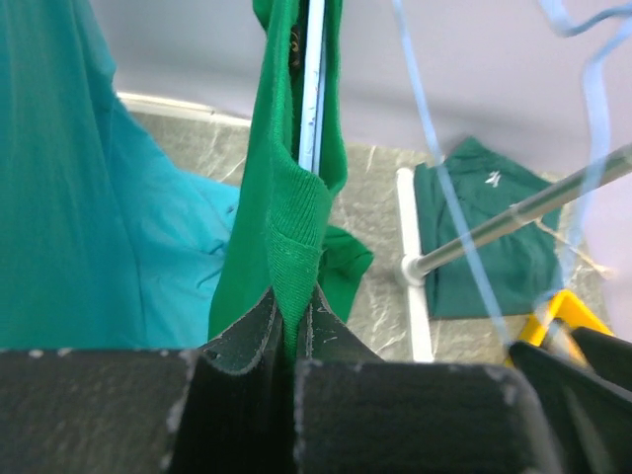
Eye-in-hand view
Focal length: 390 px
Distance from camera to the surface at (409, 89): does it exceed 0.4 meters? Yes.
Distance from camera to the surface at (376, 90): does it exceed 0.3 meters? Yes.
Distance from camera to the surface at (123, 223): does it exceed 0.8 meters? No.
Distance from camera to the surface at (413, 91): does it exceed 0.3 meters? Yes.
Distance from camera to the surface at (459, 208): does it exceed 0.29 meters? Yes.
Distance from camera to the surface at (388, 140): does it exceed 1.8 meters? No.
